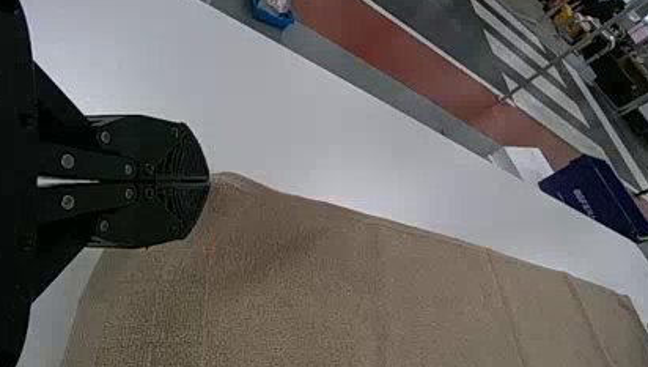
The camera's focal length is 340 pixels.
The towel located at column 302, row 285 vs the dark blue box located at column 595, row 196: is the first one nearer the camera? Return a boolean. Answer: True
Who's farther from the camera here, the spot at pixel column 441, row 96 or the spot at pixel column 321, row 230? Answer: spot at pixel column 441, row 96
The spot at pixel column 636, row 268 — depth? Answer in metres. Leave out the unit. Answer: 0.71
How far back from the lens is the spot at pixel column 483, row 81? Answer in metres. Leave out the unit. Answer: 3.37
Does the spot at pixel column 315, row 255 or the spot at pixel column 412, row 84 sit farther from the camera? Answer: spot at pixel column 412, row 84
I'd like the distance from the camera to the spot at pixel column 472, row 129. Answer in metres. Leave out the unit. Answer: 2.63
